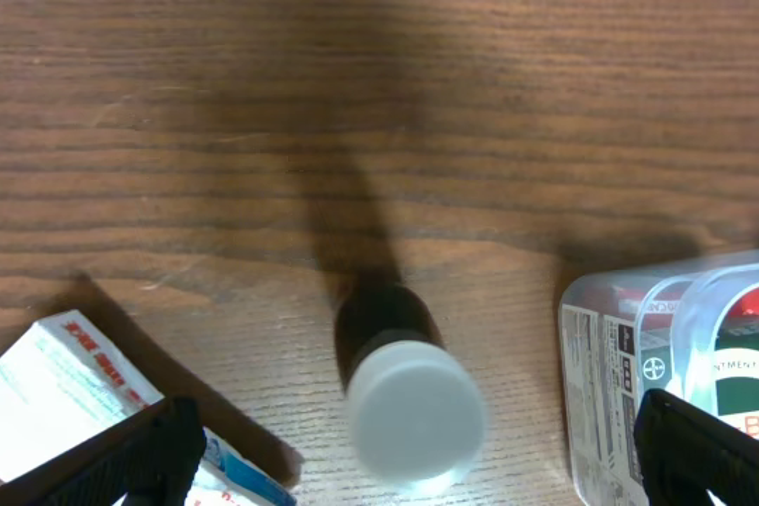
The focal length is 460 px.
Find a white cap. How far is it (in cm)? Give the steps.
Location: (415, 398)
Opposite edges: (349, 417), (485, 417)
Span in pixels = 485 - 349 = 136 px
Physical span ~ 2.8 cm
Depth = focal length * physical span / span in pixels = 460 * 2.8 / 136 = 9.5 cm
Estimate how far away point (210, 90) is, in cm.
19.1
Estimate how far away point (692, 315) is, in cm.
11.9
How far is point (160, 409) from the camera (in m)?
0.09
